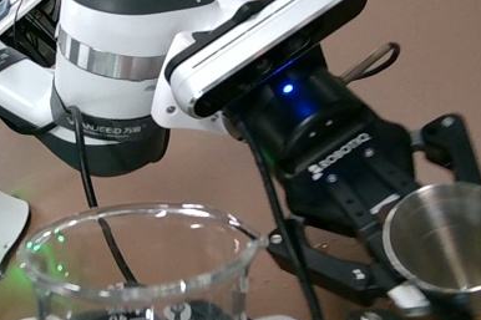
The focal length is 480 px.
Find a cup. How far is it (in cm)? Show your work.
Position in the image: (135, 303)
Edge pixels: (36, 306), (246, 306)
Size in pixels = 246 - 36 = 210 px
True size: about 4.6 cm
Depth = focal length * true size / size in pixels = 480 * 4.6 / 210 = 10.5 cm
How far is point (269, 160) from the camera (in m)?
0.287
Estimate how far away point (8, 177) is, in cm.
110.6
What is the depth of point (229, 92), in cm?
25.5
